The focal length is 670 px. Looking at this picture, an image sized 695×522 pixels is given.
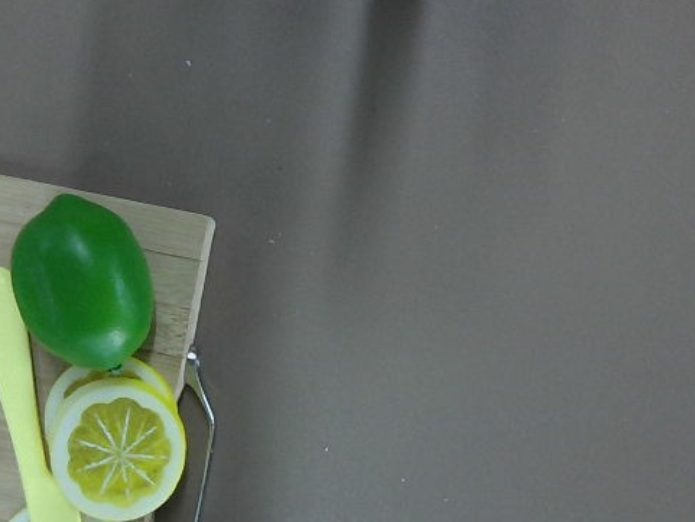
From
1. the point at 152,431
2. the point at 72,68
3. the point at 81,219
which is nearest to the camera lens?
the point at 81,219

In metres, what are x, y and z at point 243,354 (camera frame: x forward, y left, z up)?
(0.315, 0.049, -0.045)

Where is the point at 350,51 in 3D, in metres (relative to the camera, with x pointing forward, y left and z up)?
(0.314, -0.001, 0.098)

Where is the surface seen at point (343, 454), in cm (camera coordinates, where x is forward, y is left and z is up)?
(31.8, 0.2, -9.2)

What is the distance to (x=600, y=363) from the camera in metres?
0.32

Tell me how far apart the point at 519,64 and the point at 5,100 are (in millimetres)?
242

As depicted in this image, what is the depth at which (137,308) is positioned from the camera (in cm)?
26.3

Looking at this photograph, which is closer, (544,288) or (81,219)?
(81,219)

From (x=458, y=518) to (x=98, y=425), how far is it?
17.3 centimetres

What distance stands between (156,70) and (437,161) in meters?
0.14

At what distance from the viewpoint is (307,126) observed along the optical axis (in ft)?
1.03

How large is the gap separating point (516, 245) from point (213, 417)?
164mm

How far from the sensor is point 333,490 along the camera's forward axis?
0.32 metres

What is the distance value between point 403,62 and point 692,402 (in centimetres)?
21.1

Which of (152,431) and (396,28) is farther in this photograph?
(396,28)

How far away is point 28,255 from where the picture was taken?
0.25 m

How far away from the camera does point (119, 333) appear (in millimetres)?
258

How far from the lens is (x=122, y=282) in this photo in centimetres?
25.8

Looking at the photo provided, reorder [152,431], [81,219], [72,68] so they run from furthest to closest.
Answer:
[72,68]
[152,431]
[81,219]

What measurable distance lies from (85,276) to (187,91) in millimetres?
107

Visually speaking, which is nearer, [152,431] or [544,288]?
[152,431]

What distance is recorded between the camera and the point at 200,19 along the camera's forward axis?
310mm

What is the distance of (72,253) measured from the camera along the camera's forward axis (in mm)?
251
